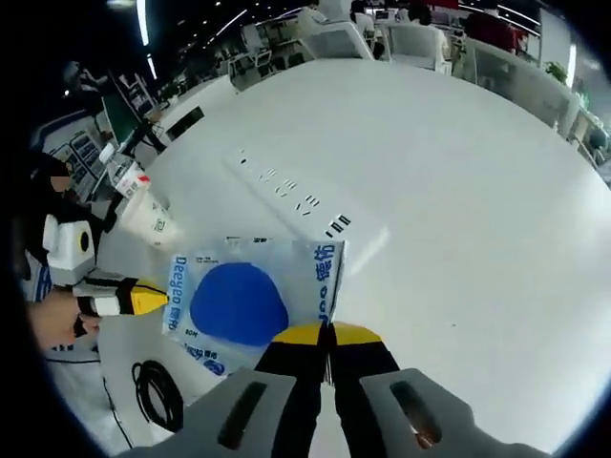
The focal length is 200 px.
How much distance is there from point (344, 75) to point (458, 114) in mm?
352

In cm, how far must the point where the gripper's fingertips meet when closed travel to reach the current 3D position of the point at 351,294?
4.4

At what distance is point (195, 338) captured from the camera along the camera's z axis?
0.548 ft

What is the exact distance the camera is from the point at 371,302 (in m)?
0.161

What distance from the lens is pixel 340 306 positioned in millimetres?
165

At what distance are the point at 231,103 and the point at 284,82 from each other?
0.199m

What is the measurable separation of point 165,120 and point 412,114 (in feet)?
7.481

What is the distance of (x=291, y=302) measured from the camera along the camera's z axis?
162mm

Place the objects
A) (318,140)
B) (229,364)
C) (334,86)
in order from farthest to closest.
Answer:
(334,86), (318,140), (229,364)

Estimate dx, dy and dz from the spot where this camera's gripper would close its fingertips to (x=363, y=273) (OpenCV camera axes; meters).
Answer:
(0.027, -0.019, 0.047)

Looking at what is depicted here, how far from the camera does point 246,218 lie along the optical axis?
0.241 metres

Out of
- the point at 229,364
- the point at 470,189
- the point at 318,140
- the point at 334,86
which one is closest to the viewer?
the point at 229,364

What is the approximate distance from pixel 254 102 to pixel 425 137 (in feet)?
1.585

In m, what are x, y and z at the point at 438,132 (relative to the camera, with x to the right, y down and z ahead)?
(0.184, -0.158, 0.247)

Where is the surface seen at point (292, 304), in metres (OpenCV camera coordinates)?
(-0.023, 0.060, 0.161)

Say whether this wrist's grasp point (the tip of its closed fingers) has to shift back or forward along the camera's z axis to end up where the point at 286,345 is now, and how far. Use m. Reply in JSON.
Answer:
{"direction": "back", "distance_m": 0.043}

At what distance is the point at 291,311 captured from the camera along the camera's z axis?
0.157 metres

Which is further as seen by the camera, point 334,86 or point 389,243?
point 334,86

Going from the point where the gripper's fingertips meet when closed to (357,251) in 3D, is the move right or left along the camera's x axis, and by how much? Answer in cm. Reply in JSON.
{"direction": "right", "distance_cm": 2.3}

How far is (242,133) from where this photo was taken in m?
0.378

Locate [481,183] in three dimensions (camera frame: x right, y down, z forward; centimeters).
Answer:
(20.2, -6.2, 18.8)

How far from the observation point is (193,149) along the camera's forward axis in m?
0.424

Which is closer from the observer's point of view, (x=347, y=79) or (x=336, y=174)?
(x=336, y=174)

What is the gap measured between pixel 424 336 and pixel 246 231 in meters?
0.215

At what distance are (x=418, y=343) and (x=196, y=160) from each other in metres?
0.511

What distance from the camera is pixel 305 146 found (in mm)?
289

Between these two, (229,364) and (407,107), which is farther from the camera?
(407,107)
